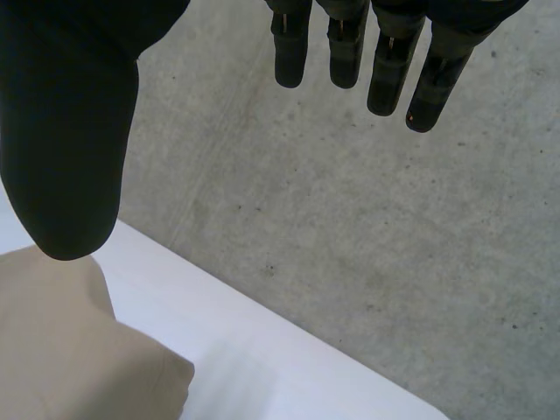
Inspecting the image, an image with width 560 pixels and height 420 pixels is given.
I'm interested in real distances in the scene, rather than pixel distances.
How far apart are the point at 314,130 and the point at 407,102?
6.55 inches

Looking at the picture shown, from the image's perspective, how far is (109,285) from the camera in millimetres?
515

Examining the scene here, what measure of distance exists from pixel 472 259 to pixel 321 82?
41.2 cm

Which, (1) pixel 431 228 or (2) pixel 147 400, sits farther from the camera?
(1) pixel 431 228

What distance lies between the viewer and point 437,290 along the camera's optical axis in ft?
2.04

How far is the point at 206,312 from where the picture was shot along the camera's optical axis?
1.881 ft

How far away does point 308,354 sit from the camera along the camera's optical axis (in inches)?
23.69

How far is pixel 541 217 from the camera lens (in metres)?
0.57

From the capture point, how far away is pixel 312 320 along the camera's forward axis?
0.68 m

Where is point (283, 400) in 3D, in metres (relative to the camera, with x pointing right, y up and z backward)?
(0.010, -0.267, -0.473)

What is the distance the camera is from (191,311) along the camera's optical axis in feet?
1.82

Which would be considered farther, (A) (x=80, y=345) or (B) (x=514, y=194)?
(B) (x=514, y=194)

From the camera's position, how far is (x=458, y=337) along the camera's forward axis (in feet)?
2.04

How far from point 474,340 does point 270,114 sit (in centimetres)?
55.7

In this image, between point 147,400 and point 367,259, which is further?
point 367,259

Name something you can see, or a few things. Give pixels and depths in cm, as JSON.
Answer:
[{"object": "shorts", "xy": [71, 351], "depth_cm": 37.7}]

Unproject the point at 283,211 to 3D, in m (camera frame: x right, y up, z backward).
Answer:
(0.012, -0.008, -0.662)

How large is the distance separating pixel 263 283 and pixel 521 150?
0.51m
